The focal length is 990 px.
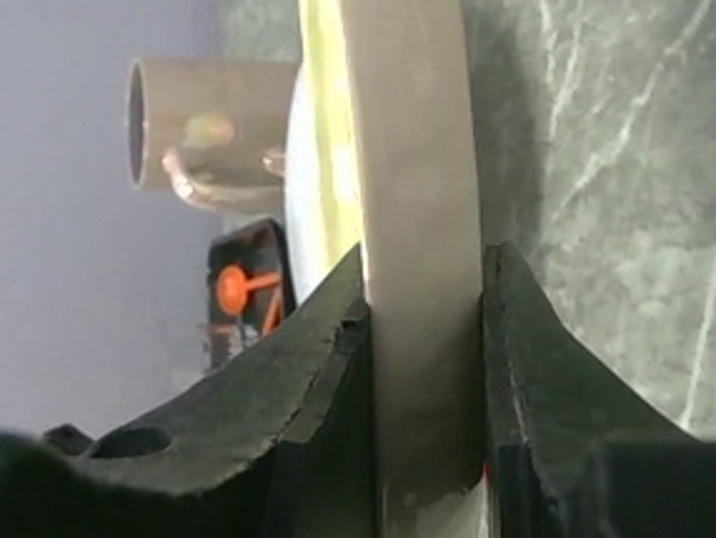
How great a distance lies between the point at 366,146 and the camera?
0.110 metres

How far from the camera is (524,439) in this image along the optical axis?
2.98 inches

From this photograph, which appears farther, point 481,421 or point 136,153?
point 136,153

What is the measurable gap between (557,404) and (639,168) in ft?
0.880

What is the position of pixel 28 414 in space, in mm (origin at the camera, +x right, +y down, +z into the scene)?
(-284, 123, 918)

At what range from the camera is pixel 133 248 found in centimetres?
95.0

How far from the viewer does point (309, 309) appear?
0.373 feet

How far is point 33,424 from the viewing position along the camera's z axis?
0.918 metres

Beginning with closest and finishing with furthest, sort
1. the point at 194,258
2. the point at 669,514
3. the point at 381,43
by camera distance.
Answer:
the point at 669,514 < the point at 381,43 < the point at 194,258

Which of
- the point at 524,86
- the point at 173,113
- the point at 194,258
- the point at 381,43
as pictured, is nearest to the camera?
the point at 381,43

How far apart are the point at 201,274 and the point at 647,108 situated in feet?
2.257

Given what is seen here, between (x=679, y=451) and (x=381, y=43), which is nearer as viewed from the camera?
(x=679, y=451)

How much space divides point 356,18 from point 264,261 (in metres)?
0.691

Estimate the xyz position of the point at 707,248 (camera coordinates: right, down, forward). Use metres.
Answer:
(0.111, -0.006, 0.305)

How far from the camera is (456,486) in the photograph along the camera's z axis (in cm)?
12.7

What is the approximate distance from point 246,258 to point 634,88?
54.5 centimetres

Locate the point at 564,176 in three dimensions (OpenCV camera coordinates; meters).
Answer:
(0.081, -0.036, 0.381)

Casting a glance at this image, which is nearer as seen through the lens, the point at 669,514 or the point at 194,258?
the point at 669,514

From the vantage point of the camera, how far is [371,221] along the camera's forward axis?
4.43 inches

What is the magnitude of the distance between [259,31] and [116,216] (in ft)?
0.817

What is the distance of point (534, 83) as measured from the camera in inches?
15.75

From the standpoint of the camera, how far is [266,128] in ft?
2.072

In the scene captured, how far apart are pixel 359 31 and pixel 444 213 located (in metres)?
0.023
